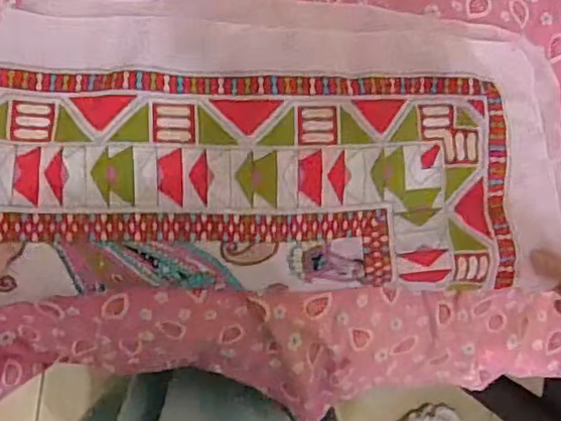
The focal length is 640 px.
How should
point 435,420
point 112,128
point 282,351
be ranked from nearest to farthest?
point 112,128 → point 282,351 → point 435,420

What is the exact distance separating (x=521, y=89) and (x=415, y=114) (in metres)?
0.106

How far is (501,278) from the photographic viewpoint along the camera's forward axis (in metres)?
0.578

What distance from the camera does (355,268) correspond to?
1.796 ft

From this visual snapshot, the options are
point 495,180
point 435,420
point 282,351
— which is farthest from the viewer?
point 435,420

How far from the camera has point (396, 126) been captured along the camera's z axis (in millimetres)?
546

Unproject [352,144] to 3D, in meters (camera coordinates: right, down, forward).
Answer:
(0.059, -0.055, 0.529)

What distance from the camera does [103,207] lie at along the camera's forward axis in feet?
1.681

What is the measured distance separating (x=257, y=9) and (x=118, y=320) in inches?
11.89

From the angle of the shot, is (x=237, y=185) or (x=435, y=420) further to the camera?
(x=435, y=420)

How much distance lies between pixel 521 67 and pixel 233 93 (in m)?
0.263

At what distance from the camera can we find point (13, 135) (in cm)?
51.1

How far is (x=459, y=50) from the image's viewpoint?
0.558 meters

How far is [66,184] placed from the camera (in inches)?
20.02

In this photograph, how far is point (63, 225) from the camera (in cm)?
51.4

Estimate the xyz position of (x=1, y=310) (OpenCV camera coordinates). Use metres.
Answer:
(-0.246, 0.087, 0.586)

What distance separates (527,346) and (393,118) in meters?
0.359

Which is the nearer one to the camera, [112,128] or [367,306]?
[112,128]

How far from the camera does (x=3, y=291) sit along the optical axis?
19.95 inches

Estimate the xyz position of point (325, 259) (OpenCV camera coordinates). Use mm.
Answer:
(38, 40, 542)

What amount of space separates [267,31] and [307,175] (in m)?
0.121

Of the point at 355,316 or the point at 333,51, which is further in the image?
the point at 355,316

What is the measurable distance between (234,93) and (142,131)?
7.8 cm
